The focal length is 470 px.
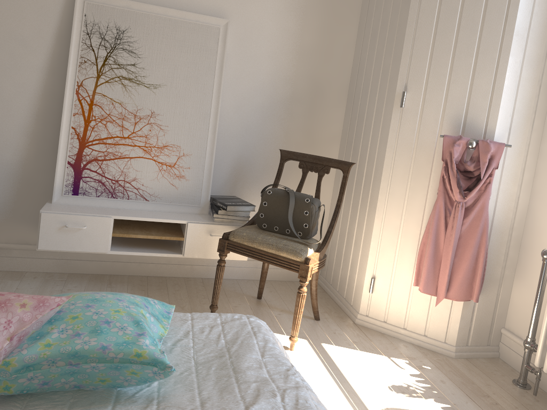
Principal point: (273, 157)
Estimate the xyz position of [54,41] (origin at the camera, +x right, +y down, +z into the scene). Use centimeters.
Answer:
(-121, -64, 260)

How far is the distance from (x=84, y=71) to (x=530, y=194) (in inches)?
96.4

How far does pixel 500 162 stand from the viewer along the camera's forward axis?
2327 millimetres

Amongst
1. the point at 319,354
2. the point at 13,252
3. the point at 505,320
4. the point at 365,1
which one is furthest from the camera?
the point at 365,1

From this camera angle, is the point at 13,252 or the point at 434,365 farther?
the point at 13,252

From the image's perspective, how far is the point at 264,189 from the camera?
2521 millimetres

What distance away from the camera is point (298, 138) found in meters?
3.06

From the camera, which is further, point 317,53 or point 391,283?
point 317,53

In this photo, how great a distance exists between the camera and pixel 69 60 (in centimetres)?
256

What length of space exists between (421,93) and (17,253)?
241 cm

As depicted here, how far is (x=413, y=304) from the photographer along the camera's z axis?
2499 millimetres

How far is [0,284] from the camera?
2.50 meters

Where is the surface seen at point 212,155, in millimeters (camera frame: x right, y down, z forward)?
(-363, -15, 2797)

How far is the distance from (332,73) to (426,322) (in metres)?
1.58

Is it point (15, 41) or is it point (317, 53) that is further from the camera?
point (317, 53)

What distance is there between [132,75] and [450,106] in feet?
5.66

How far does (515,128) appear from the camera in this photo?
7.63 feet

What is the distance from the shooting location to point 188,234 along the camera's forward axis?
8.53 feet

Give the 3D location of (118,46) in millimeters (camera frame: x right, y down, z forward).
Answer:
(-866, -624, 2640)

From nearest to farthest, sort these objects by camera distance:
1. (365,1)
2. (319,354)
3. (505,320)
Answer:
(319,354)
(505,320)
(365,1)

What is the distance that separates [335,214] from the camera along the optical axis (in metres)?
2.53

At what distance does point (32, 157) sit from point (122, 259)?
2.56 feet

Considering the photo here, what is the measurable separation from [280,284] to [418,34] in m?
1.74
